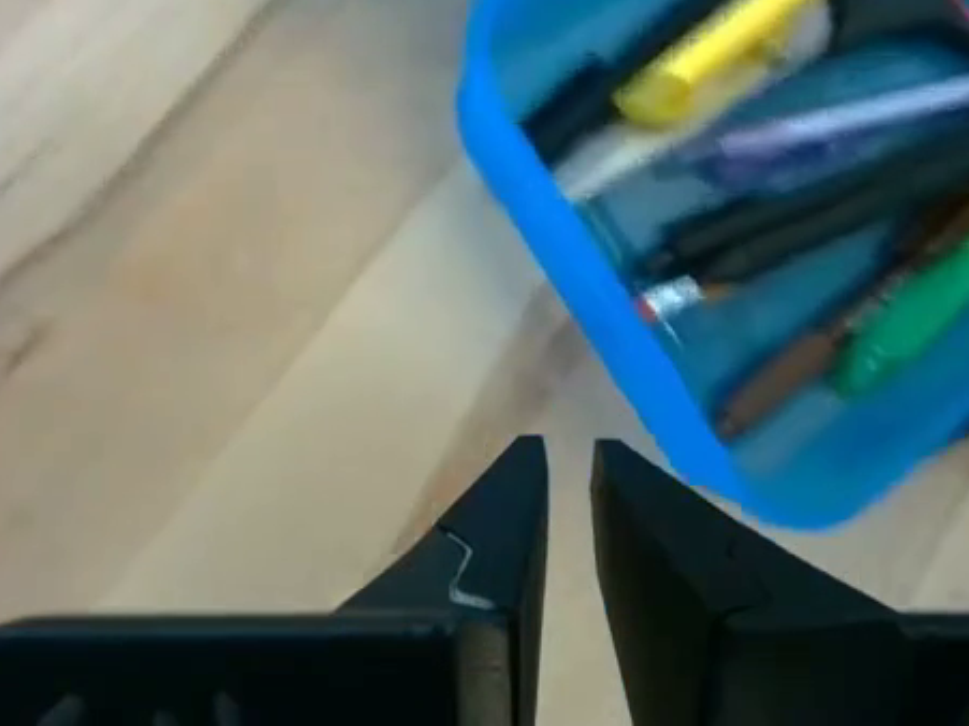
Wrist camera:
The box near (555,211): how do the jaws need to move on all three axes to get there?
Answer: Estimate: 0.0 in to the left, 1.3 in up and 1.6 in forward.
